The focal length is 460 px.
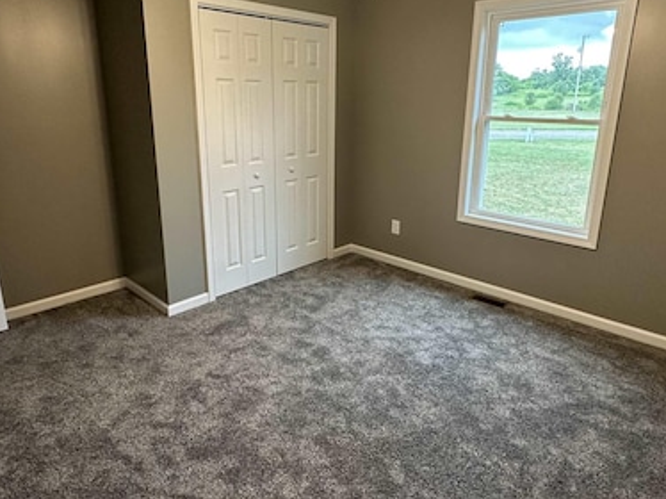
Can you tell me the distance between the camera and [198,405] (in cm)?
221

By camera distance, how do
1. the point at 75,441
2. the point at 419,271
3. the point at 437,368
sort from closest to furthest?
1. the point at 75,441
2. the point at 437,368
3. the point at 419,271

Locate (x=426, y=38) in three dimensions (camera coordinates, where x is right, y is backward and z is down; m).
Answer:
(0.68, -3.23, -1.55)

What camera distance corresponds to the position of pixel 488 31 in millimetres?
2946

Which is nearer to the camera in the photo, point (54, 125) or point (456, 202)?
point (54, 125)

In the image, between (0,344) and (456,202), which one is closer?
(0,344)

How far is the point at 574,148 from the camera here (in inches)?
111

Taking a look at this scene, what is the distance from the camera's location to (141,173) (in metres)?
2.90

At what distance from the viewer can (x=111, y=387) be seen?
2.32 m

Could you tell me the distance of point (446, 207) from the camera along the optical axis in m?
3.48

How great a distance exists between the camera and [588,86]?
2.68 metres

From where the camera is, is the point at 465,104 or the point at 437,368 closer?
the point at 437,368

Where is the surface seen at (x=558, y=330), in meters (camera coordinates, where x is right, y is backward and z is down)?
(1.39, -2.90, 0.49)

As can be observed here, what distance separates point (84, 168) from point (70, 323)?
1.02m

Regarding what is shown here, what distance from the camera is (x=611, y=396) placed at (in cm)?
230

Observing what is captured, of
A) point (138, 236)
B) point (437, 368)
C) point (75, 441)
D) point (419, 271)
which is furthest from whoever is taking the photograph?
point (419, 271)

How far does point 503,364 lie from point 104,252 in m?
2.76

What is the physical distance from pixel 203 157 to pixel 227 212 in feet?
1.46

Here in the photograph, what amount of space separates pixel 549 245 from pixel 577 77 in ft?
3.47

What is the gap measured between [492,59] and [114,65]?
2468mm

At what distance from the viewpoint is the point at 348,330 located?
9.46 feet

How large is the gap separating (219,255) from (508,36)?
245 cm

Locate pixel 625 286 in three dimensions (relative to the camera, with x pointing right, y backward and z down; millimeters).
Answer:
(1755, -2795, 205)
